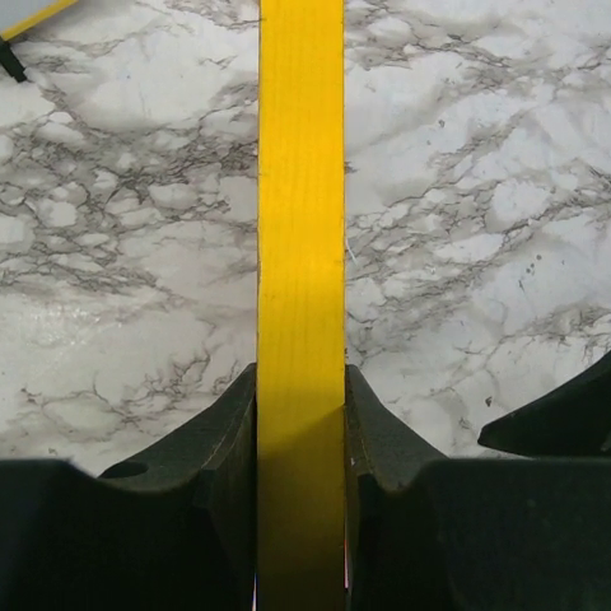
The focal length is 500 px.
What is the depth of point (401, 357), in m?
0.468
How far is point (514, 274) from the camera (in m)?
0.500
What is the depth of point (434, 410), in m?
0.473
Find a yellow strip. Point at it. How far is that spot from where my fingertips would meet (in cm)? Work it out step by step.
Where the fingertips would meet: at (304, 374), depth ~ 14.9 cm
Yellow strip: at (302, 343), depth ~ 11.6 cm
Ahead = object depth - fingertip depth = 11.6 - 14.9 = -3.3 cm
Right of the fingertips ~ 0.1 cm
Down from the fingertips ~ -1.2 cm
Total distance = sqrt(ahead**2 + right**2 + down**2) = sqrt((-3.3)**2 + 0.1**2 + (-1.2)**2) = 3.5 cm
